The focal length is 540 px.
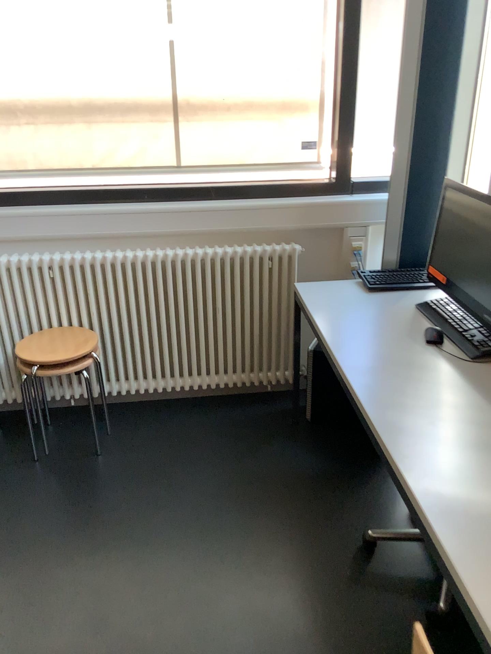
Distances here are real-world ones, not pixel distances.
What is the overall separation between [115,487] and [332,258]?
1477 millimetres

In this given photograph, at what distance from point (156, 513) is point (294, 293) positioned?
119 cm

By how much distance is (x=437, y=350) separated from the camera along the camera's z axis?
181 cm

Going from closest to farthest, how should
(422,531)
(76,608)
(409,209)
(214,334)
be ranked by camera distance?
(422,531) → (76,608) → (409,209) → (214,334)

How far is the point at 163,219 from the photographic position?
8.30 ft

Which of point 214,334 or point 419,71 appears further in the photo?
point 214,334

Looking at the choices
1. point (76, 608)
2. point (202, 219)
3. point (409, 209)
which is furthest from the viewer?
point (202, 219)

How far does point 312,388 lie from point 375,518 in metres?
0.73

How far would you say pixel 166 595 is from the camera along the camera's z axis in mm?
1783

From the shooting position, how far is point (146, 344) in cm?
272

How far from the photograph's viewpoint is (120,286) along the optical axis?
8.55 feet

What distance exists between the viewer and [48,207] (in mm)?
2441

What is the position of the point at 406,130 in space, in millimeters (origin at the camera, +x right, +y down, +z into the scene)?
(667, -780, 2236)

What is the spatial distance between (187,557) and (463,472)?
1.11 meters

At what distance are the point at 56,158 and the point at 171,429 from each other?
1421 millimetres

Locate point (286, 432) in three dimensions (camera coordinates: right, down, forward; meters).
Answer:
(0.20, 0.54, 2.63)

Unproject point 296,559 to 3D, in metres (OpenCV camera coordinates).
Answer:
(0.18, 0.84, 1.91)

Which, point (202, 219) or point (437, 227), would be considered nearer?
point (437, 227)

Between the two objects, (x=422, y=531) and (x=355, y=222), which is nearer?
(x=422, y=531)

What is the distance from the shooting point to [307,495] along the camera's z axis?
221cm

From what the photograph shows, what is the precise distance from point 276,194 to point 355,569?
5.33 feet

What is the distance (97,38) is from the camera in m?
2.43

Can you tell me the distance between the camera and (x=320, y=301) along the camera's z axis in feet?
7.29
